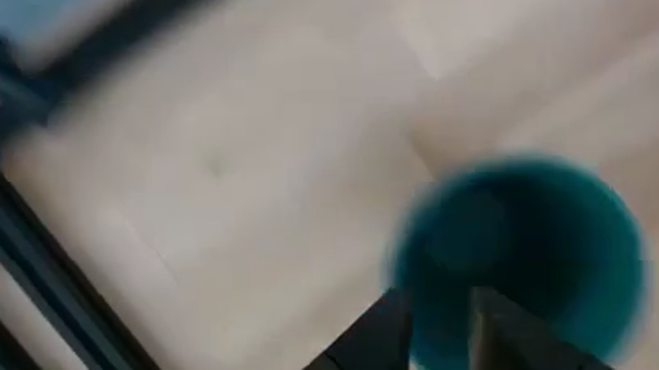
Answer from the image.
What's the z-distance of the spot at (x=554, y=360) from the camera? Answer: Depth: 6.8 centimeters.
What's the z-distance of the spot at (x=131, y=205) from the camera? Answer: Depth: 31.1 centimeters.
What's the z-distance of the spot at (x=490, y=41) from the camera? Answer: Depth: 27.9 centimeters.
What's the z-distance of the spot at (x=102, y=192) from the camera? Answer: Depth: 31.2 centimeters.
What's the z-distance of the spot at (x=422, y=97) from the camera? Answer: Depth: 28.6 centimeters.
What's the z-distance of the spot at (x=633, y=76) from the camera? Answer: Depth: 27.1 centimeters.
